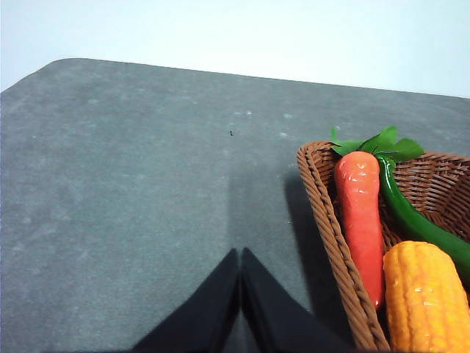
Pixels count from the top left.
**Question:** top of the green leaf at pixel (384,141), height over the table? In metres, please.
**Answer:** It reaches 0.091 metres.

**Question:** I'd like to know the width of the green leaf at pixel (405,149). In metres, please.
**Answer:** The green leaf at pixel (405,149): about 0.025 metres.

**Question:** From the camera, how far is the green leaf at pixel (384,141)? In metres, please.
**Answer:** 0.324 metres from the camera.

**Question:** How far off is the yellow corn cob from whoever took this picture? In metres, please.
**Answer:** Depth: 0.194 metres.

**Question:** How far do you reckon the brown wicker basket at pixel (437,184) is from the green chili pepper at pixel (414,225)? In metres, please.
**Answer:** Around 0.085 metres.

